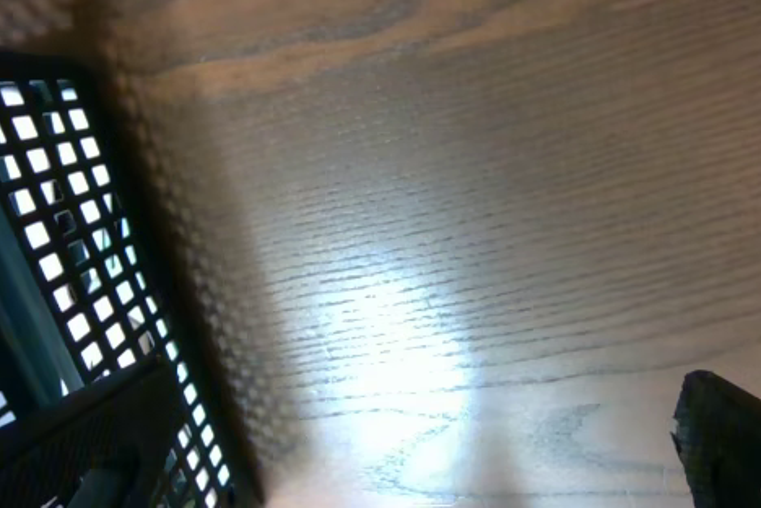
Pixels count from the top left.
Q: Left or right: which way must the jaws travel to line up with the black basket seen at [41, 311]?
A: left
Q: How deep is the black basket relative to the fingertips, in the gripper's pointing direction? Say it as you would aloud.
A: seven centimetres
